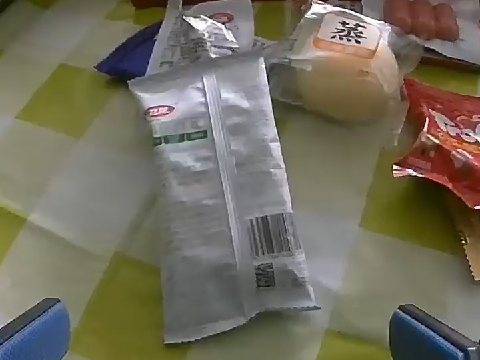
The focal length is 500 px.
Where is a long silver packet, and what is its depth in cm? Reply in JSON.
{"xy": [227, 203], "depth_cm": 22.5}
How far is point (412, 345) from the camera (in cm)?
12.2
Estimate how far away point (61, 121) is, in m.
0.290
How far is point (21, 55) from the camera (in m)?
0.328
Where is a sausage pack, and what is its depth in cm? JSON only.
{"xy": [427, 24], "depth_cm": 29.8}
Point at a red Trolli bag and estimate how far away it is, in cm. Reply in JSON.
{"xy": [467, 150], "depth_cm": 24.2}
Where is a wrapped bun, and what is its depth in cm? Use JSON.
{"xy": [344, 71], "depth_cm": 25.2}
